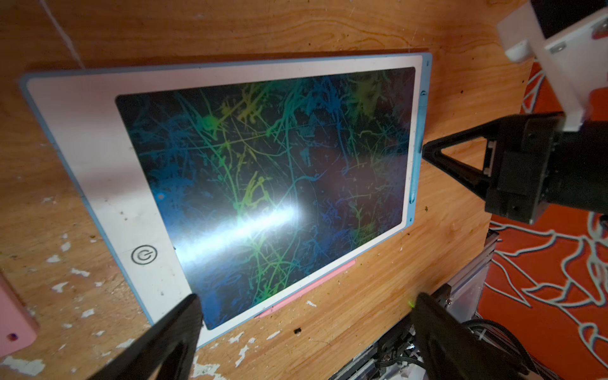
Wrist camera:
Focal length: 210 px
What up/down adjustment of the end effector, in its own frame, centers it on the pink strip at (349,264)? Move the gripper 9.8 cm down.
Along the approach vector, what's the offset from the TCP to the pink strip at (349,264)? 11.7 cm forward.
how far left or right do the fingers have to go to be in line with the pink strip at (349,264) Probably 4.9 cm right.
